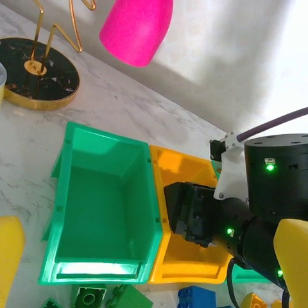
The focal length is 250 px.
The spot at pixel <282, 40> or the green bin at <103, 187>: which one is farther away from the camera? spot at pixel <282, 40>
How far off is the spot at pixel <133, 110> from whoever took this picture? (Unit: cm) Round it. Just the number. 52
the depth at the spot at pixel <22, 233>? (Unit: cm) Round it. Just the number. 10
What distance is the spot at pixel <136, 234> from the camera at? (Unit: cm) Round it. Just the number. 32
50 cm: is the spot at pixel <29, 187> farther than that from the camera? no
